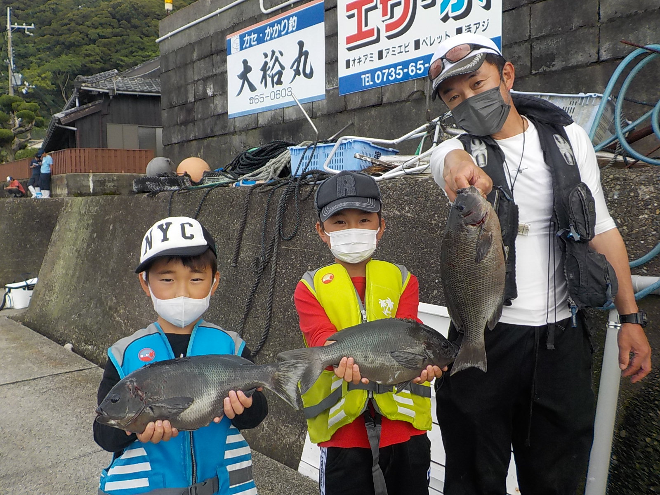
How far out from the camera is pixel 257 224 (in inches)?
178

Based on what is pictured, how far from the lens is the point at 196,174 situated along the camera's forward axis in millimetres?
6746

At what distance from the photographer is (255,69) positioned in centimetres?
741

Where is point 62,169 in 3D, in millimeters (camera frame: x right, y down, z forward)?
(-11576, -3370, 22469)

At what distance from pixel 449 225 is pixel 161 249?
111 centimetres

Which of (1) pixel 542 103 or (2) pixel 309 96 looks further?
(2) pixel 309 96

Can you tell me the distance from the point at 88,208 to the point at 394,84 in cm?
450

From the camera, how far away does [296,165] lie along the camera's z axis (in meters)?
5.01

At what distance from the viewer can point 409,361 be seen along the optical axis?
6.21ft

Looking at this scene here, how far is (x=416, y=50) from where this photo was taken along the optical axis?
538 centimetres

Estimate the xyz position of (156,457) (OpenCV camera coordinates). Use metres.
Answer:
(-0.67, 0.81, 2.00)

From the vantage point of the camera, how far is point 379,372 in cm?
188

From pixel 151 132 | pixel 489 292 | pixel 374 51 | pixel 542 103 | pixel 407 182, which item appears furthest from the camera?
pixel 151 132

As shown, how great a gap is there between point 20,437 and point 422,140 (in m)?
4.05

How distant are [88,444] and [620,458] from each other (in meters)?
3.57

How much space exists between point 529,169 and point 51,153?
25.8 m

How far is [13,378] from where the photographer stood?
5.29m

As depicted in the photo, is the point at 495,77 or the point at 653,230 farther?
the point at 653,230

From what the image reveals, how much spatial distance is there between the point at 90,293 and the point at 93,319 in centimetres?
41

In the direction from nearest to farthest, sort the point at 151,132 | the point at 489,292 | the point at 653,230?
the point at 489,292, the point at 653,230, the point at 151,132

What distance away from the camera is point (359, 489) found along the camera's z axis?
2.17 m

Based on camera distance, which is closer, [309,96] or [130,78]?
[309,96]

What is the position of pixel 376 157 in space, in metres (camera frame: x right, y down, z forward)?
(0.41, -0.80, 4.63)
